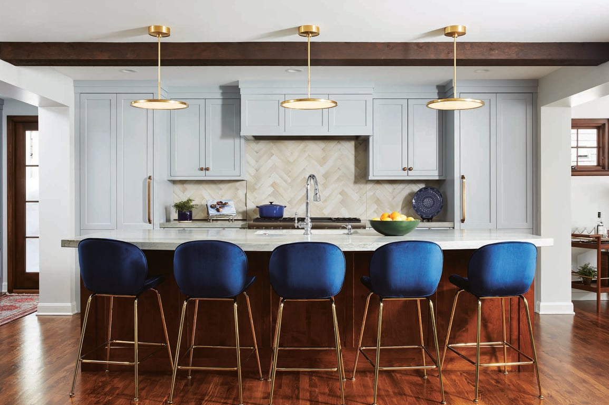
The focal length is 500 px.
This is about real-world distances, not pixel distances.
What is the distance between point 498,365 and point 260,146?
3616 millimetres

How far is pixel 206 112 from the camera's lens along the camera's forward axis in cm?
554

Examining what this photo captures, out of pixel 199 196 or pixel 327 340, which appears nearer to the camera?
pixel 327 340

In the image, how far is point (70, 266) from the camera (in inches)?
209

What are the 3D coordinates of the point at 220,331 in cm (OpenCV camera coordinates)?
(-58, 89, 343)

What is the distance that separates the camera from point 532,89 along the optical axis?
533 cm

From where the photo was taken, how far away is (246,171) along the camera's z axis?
5.85 meters

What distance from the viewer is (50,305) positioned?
528 centimetres

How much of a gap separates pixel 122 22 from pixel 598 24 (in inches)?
136

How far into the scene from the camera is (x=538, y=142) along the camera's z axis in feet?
17.4

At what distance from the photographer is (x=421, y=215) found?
5678mm

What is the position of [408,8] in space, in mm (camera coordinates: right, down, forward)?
(697, -1305, 3331)

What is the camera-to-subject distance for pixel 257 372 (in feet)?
11.1

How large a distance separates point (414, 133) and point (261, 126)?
1.69 meters

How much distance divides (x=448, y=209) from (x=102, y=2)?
400 centimetres

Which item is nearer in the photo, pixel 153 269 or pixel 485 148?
pixel 153 269

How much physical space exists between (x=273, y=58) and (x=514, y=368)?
2.96 metres

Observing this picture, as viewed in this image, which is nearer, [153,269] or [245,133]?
[153,269]

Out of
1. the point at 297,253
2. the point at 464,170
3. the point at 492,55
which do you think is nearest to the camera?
the point at 297,253

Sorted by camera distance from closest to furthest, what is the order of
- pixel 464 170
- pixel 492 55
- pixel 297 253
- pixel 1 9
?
1. pixel 297 253
2. pixel 1 9
3. pixel 492 55
4. pixel 464 170

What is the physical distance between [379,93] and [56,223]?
373 centimetres

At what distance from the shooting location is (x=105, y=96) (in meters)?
5.31

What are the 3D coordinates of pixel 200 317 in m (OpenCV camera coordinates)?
(-0.72, 0.79, 3.43)
